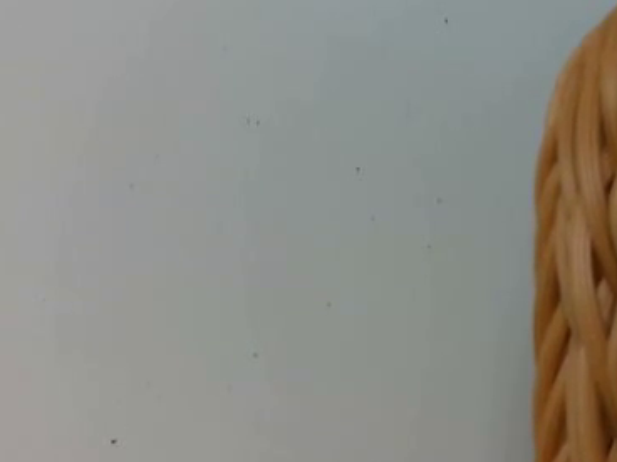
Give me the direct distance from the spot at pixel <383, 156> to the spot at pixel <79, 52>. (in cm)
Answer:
8.6 centimetres.
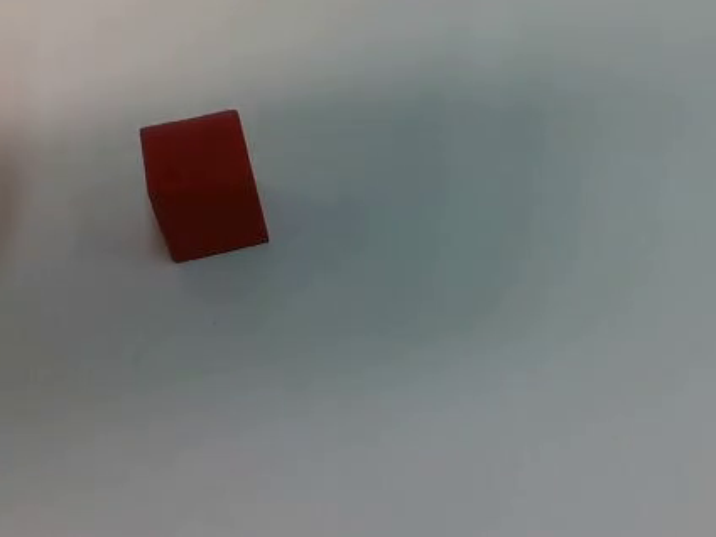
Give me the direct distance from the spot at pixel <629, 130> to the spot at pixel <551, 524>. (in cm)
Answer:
24.2 centimetres.
